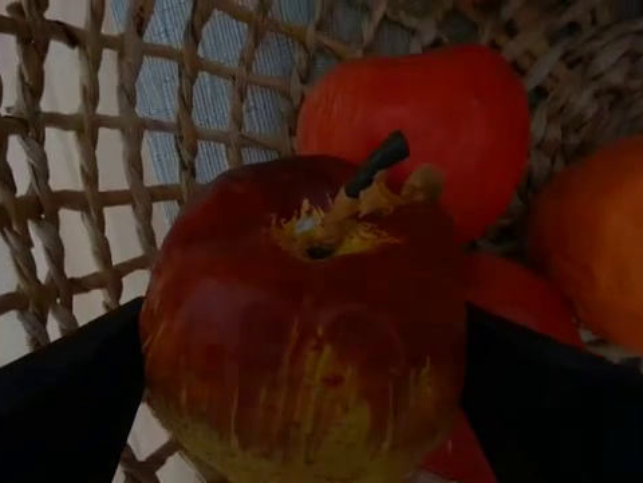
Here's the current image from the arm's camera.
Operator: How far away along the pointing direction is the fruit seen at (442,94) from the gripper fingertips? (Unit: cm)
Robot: 3.9 cm
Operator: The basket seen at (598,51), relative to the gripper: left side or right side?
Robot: right
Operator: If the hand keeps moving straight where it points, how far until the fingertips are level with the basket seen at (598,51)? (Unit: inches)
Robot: 3.2 in
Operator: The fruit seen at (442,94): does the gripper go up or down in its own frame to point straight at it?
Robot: up
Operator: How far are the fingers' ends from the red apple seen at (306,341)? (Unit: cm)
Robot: 2.8 cm
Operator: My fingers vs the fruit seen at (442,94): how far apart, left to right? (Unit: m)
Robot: right: 0.043 m
